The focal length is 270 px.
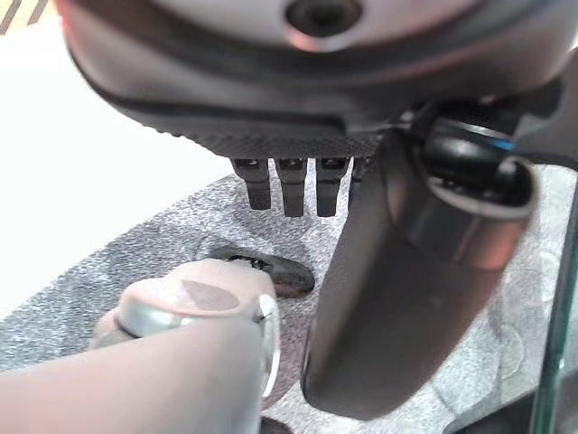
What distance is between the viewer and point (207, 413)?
0.118 meters

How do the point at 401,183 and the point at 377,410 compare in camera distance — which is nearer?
the point at 401,183

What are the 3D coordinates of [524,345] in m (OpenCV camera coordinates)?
(0.455, 0.243, 0.568)

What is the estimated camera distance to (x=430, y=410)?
1.719 feet

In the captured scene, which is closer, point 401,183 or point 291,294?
point 401,183

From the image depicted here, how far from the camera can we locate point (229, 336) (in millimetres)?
167

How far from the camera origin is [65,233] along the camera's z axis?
1.440 feet

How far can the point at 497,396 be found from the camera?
0.547 meters

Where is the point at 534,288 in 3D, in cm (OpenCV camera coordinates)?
(48.8, 12.9, 58.4)

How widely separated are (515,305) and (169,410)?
685 mm

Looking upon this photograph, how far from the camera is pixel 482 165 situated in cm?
5.1

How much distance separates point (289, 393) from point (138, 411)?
0.457 meters

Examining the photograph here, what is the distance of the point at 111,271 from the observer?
0.446 meters

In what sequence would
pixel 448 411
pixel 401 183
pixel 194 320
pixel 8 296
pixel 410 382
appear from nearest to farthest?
1. pixel 401 183
2. pixel 410 382
3. pixel 194 320
4. pixel 8 296
5. pixel 448 411

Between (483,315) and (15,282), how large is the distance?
0.828 meters

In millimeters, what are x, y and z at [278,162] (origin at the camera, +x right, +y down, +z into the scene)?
(-14, -37, 155)

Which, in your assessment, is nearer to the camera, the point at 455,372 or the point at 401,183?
the point at 401,183

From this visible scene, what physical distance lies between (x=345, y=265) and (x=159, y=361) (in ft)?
0.338

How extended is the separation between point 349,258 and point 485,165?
0.033m

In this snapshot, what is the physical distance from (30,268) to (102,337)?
411 millimetres

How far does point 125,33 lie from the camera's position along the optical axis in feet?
0.146

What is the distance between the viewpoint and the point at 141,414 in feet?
0.304

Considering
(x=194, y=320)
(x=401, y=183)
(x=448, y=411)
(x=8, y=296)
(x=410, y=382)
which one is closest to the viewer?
(x=401, y=183)
